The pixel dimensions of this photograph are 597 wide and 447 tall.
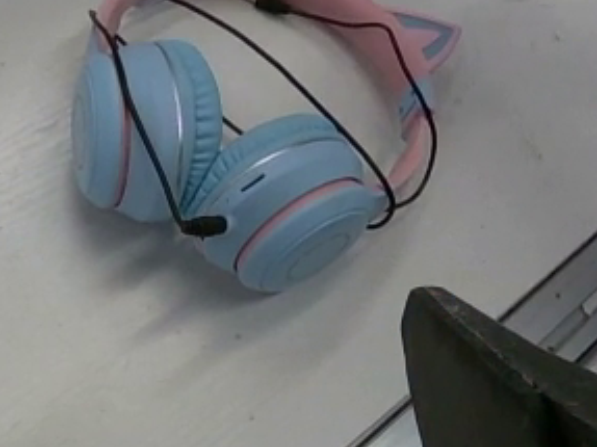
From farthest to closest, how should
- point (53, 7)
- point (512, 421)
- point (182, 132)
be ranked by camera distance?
point (53, 7), point (182, 132), point (512, 421)

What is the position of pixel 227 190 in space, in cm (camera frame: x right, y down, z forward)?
(-3.0, -1.4, 34.0)

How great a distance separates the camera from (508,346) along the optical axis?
114mm

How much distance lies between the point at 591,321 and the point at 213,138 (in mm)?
237

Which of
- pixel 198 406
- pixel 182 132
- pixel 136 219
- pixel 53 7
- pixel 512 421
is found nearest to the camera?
pixel 512 421

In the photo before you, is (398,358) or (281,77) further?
(281,77)

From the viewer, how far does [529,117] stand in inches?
19.75

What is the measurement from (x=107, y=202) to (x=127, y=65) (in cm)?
6.2

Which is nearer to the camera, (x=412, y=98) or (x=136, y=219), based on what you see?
(x=136, y=219)

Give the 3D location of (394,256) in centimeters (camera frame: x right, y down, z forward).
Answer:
(4.8, 1.7, 42.8)

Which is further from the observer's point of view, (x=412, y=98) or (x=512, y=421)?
(x=412, y=98)

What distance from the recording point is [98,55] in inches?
13.97

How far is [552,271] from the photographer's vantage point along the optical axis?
45.8 centimetres

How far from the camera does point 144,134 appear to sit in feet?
1.10

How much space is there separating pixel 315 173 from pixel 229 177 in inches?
1.40

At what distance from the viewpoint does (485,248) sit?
44.9 cm

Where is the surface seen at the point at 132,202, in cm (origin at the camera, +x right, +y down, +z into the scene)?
(-7.4, -0.9, 35.7)

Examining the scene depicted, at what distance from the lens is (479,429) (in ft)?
0.37

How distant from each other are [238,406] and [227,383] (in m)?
0.01

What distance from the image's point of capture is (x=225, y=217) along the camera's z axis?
0.34 m

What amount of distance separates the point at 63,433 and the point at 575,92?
36.8 cm

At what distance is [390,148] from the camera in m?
0.46

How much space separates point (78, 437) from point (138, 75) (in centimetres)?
15.6
